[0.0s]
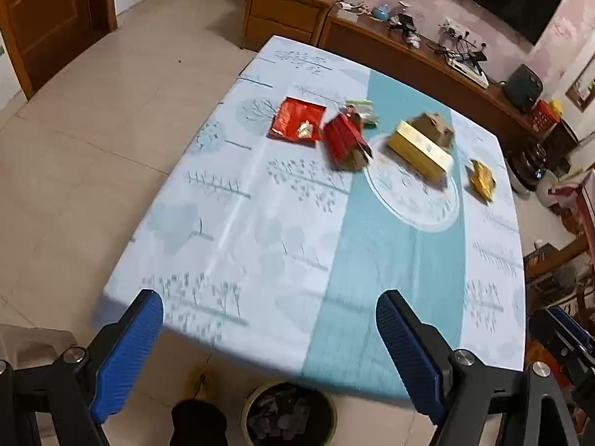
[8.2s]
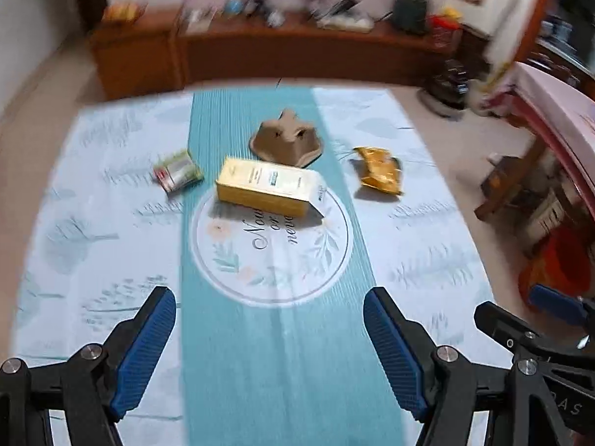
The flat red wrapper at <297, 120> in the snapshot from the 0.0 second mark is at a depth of 48 centimeters.
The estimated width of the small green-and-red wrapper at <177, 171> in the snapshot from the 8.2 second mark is 6 centimeters.
